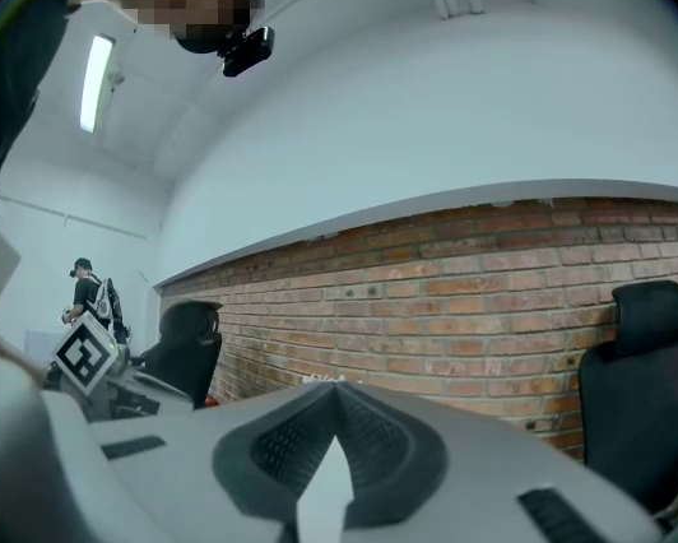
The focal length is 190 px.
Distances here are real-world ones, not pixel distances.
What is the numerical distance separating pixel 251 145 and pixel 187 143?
1.856m

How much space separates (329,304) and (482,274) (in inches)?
20.54

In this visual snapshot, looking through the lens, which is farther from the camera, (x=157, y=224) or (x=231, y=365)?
(x=157, y=224)

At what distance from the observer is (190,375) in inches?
23.58

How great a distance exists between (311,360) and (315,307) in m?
0.209

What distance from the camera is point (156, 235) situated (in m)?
2.317

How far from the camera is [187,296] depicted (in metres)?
1.507

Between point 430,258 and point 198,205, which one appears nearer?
point 430,258

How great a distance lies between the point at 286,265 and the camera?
88.1cm

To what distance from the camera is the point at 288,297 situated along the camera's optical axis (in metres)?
0.832

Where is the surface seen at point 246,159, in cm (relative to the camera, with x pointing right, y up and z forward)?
(-58.1, 72.2, 107.4)

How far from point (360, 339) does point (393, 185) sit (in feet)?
1.646

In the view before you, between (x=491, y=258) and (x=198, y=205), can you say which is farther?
(x=198, y=205)

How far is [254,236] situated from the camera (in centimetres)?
82.6

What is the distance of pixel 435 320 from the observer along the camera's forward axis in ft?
1.736

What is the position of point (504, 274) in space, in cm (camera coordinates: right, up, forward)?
(47.2, -0.2, 45.8)

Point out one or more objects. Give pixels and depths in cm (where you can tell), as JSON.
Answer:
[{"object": "person", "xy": [92, 297]}, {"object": "brick wall", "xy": [467, 295], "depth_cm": 50.1}, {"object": "chair", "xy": [187, 343], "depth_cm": 58.7}]

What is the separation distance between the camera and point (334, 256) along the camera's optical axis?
0.753 meters
